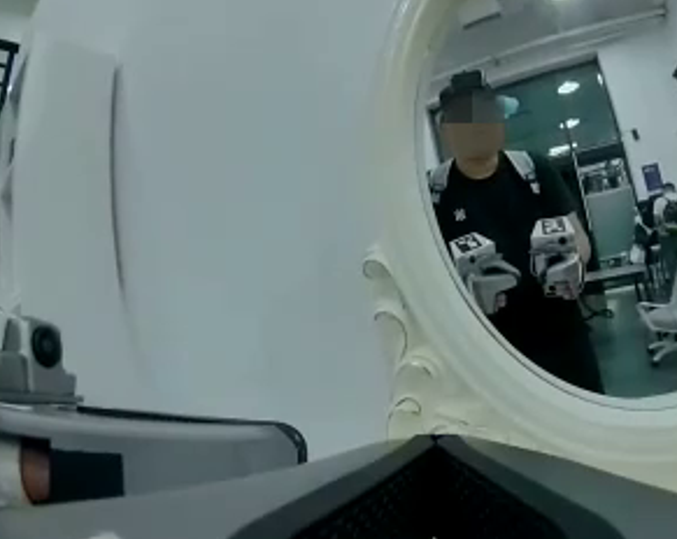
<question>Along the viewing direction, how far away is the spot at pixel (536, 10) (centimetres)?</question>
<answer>The camera is 31.4 cm from the spot at pixel (536, 10).</answer>
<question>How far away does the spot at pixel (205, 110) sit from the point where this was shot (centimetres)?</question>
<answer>The spot at pixel (205, 110) sits about 62.9 cm away.</answer>
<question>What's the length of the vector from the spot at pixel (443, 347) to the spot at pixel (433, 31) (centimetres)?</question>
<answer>approx 36.4 cm</answer>
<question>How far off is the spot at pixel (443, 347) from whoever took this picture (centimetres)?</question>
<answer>It's about 35.9 cm away.</answer>
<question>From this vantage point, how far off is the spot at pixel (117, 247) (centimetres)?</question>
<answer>87.9 cm, roughly.</answer>
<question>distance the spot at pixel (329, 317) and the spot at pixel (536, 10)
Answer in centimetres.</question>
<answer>I get 48.4 cm.</answer>
